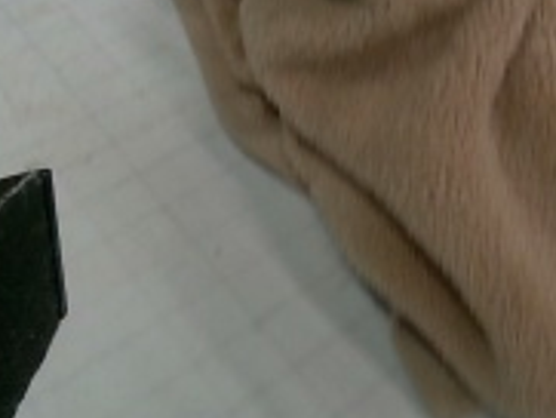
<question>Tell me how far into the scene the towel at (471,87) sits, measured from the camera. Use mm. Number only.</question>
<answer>184</answer>
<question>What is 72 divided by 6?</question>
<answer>It's 12.</answer>
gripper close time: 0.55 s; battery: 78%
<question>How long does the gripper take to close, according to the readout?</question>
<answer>The gripper takes 0.55 s to close.</answer>
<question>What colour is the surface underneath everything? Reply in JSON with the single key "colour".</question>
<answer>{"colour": "white"}</answer>
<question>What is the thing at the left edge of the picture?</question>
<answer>It looks like the tip of one of the gripper's fingers.</answer>
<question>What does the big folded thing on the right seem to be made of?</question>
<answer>It seems to be made of a soft, fleecy fabric.</answer>
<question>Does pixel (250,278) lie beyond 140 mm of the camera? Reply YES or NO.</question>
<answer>YES.</answer>
